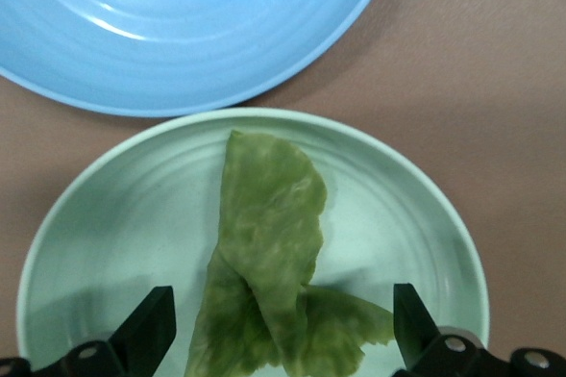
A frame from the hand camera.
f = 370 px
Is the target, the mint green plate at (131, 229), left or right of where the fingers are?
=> left
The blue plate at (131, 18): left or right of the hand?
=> left
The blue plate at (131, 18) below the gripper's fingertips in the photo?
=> no
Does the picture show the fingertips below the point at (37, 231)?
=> yes
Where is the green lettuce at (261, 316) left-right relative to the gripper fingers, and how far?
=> left 0.010 m
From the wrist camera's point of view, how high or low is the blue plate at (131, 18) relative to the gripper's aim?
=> up 0.116 m
